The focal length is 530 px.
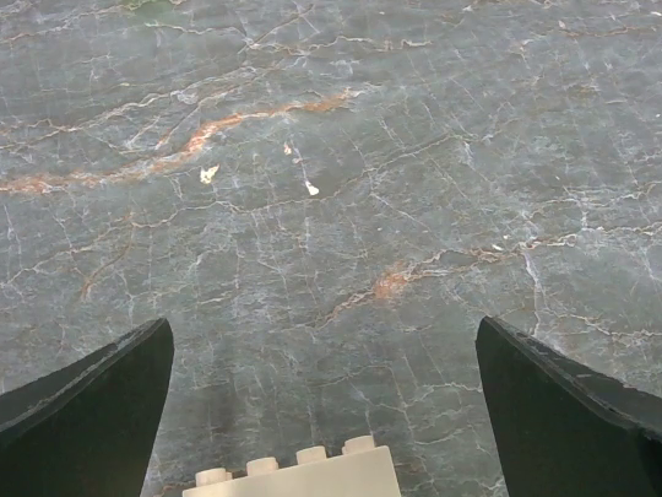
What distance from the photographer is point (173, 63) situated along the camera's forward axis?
27.3 cm

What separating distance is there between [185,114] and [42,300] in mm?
107

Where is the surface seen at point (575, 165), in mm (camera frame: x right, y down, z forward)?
(117, -40, 255)

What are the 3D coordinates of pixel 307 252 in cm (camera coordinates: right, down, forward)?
(-1.0, 0.2, 22.7)

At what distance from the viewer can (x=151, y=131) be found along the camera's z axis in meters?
0.252

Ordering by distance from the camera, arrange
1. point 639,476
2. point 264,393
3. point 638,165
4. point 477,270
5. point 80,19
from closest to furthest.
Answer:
point 639,476, point 264,393, point 477,270, point 638,165, point 80,19

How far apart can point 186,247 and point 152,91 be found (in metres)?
0.090

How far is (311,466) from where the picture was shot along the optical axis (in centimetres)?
15.8

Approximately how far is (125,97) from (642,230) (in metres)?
0.251

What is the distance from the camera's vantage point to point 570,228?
238 millimetres

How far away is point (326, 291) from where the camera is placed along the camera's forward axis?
0.219 metres

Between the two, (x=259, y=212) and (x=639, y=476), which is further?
(x=259, y=212)

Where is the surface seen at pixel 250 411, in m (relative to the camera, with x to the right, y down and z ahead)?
(-0.030, 0.061, 0.195)

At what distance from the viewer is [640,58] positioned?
290mm

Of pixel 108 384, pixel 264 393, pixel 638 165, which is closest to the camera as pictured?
pixel 108 384

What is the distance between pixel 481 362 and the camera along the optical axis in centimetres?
14.7

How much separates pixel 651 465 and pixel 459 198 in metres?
0.182

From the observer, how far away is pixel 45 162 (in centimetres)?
24.2

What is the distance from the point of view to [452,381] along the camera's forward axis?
204 mm

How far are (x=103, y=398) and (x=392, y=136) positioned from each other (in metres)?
0.191

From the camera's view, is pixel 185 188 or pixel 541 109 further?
pixel 541 109

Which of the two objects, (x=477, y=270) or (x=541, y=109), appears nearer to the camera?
(x=477, y=270)

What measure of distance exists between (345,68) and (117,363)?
21.0 cm
